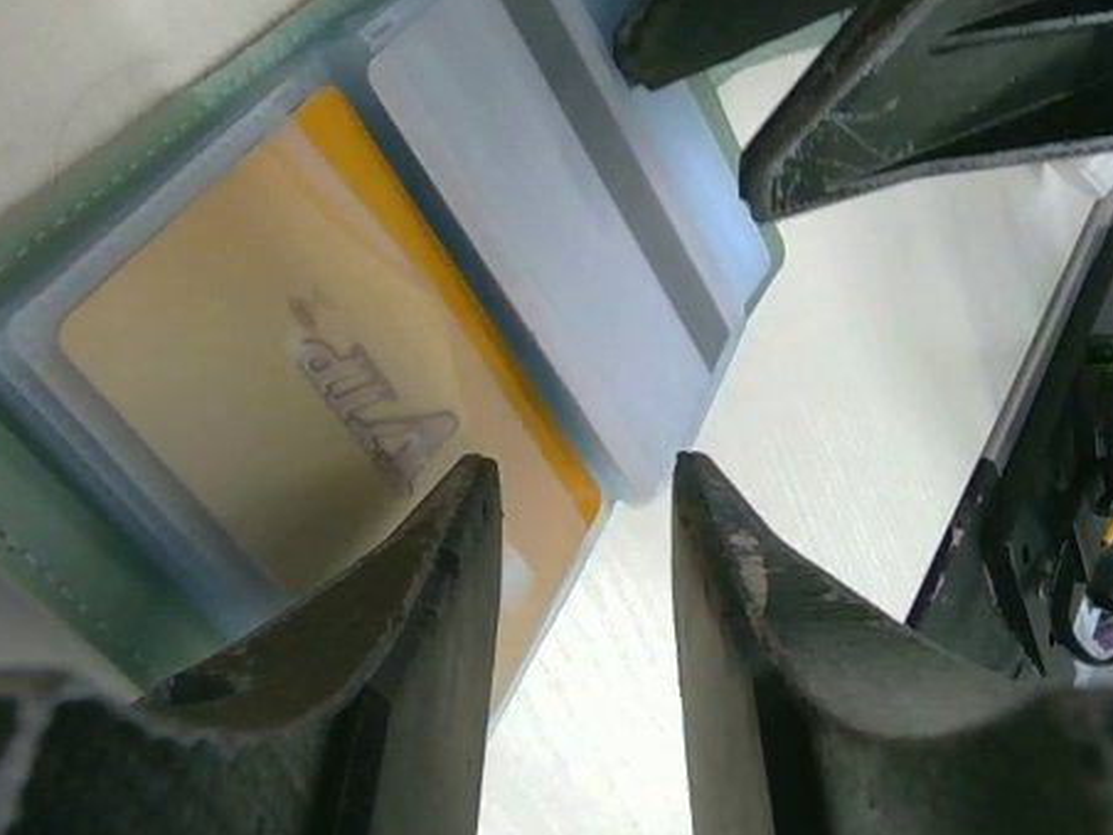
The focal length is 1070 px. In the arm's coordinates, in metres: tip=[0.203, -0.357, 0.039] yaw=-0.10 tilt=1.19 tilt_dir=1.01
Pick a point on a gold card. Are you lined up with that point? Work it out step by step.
Gold card: at (286, 348)
Going straight down, the gripper lands at: (437, 475)
Offset right in the image ≈ -0.037 m
Offset up in the image ≈ 0.016 m
Image right, in the arm's axes = (cos(yaw), sin(yaw)) = (cos(-0.10), sin(-0.10)) = (0.995, -0.100)
Image up, in the arm's axes = (-sin(yaw), cos(yaw)) = (0.100, 0.995)
Move = offset right × image right + offset up × image up = -0.037 × (0.995, -0.100) + 0.016 × (0.100, 0.995) = (-0.035, 0.020) m
New position = tip + move = (0.203, -0.357) + (-0.035, 0.020) = (0.168, -0.337) m
Distance to move = √((-0.035)² + 0.020²) = 0.040 m
Lined up (within 0.02 m)? 0.040 ≥ 0.02, so no
